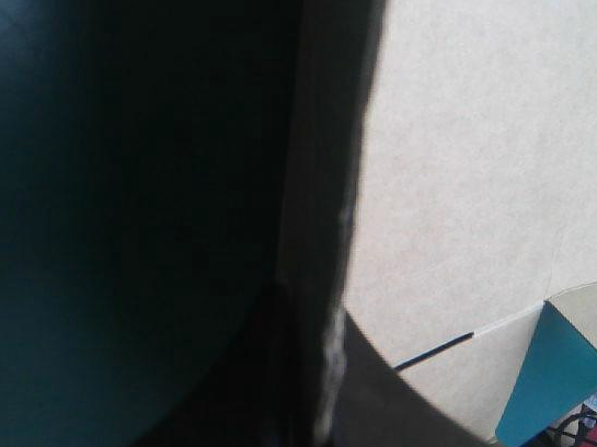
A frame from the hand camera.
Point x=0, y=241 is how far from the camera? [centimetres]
It's 11.7 cm away.
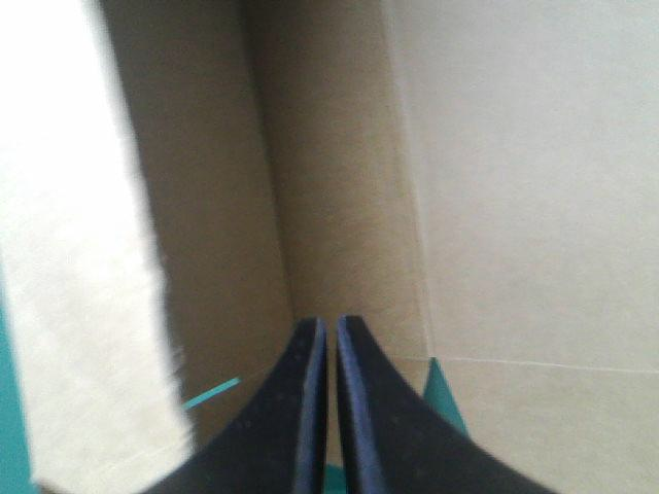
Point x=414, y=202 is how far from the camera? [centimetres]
It's 30.5 cm away.
